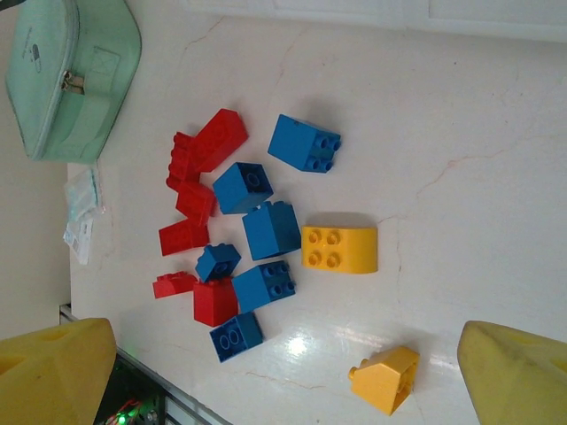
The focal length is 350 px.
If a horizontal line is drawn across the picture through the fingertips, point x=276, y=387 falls below it.
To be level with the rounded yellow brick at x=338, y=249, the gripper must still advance 13.9 centimetres.
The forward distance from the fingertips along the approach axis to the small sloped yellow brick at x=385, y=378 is 7.6 centimetres.
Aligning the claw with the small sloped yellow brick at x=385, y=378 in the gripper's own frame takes 6.2 centimetres to the right and 11.4 centimetres down.
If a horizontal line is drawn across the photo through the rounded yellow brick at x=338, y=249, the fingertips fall below it.
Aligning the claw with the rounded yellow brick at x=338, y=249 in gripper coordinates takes 3.7 centimetres to the right and 6.1 centimetres down.
